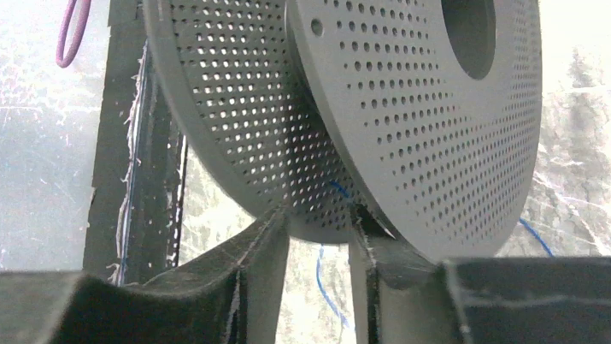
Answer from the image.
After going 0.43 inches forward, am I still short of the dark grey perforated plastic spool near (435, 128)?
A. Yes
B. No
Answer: A. Yes
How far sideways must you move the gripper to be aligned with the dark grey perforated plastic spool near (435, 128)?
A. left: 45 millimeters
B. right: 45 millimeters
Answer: B. right: 45 millimeters
